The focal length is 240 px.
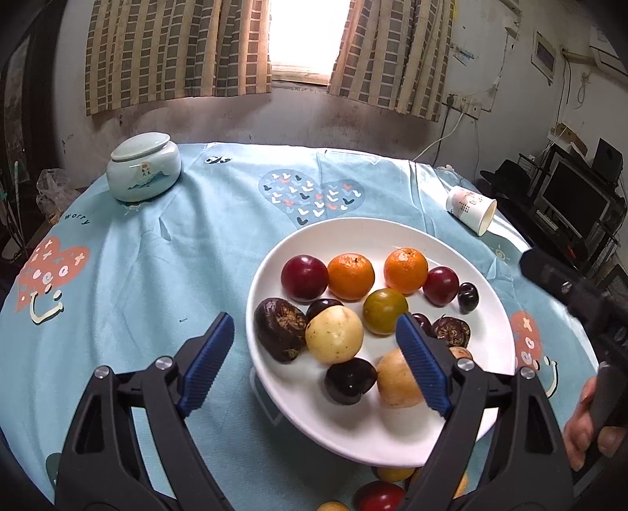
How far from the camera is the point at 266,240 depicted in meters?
0.276

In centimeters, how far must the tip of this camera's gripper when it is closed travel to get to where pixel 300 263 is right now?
7.0

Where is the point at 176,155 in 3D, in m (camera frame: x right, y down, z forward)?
(-0.226, -0.154, 0.331)

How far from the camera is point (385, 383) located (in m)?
0.138

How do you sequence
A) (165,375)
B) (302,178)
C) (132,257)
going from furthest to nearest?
(302,178) → (132,257) → (165,375)

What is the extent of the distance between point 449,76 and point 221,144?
1005mm

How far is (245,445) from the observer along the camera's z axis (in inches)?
4.68

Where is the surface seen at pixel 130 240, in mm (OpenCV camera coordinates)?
(-228, -11, 238)

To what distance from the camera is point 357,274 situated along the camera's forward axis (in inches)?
8.08

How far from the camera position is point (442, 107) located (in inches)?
32.99

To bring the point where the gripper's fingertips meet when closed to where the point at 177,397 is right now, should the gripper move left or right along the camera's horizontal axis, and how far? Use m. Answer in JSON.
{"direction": "left", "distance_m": 0.043}

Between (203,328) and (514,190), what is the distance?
4.171 feet

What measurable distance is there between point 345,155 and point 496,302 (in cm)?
41.8

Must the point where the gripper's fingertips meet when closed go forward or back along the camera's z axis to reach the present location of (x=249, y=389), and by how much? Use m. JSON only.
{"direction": "forward", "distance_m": 0.021}

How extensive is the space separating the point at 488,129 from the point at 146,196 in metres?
1.413

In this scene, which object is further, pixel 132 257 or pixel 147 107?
pixel 147 107

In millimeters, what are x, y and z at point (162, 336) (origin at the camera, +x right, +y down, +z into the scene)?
(-129, 74, 167)

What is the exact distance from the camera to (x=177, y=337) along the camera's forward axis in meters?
0.169

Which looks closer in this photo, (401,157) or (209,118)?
(209,118)

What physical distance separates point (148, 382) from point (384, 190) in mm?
424

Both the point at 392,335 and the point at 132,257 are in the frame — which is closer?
the point at 392,335

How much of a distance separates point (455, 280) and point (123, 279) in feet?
1.132

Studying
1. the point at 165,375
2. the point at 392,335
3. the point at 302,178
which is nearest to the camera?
the point at 165,375

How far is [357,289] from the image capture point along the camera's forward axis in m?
0.207

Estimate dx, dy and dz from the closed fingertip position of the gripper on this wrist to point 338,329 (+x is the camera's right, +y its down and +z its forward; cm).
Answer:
(1.6, 1.5, 1.3)

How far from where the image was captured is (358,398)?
0.136 metres

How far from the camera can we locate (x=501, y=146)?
941 millimetres
